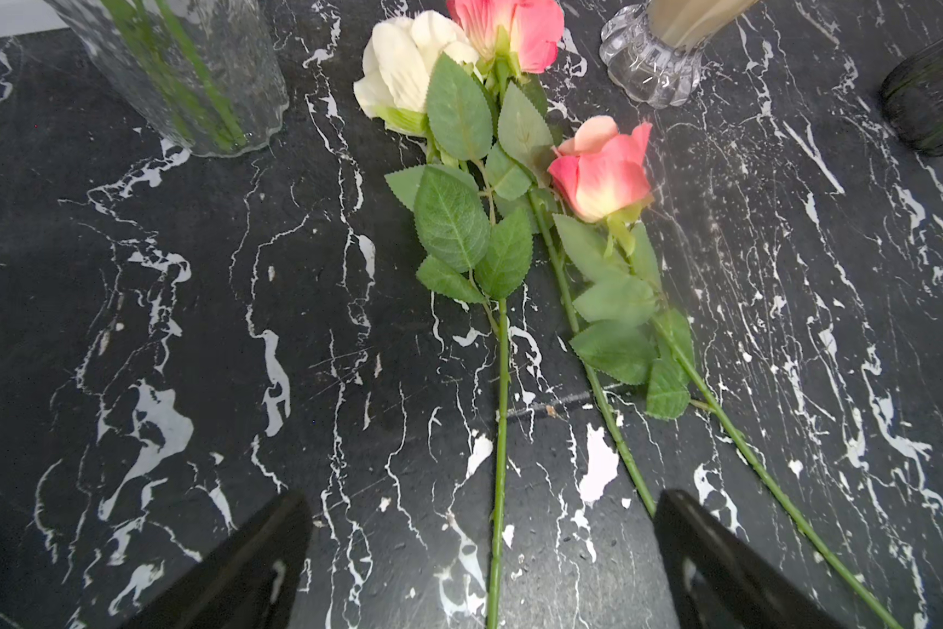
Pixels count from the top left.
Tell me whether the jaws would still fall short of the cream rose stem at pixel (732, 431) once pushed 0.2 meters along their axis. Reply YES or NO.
NO

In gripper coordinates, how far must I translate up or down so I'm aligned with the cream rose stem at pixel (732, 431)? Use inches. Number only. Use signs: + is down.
3.6

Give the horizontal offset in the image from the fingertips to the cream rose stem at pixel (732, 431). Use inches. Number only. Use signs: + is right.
6.4

